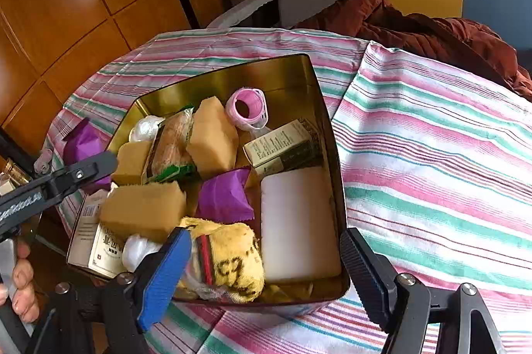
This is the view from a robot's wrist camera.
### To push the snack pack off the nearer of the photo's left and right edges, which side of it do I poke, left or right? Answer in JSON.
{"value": "right"}

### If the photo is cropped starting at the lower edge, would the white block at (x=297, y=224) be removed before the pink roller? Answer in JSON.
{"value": "yes"}

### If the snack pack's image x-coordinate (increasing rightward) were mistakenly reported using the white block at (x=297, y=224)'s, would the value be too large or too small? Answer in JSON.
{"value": "too large"}

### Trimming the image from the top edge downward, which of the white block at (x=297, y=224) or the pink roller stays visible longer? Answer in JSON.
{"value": "the white block"}

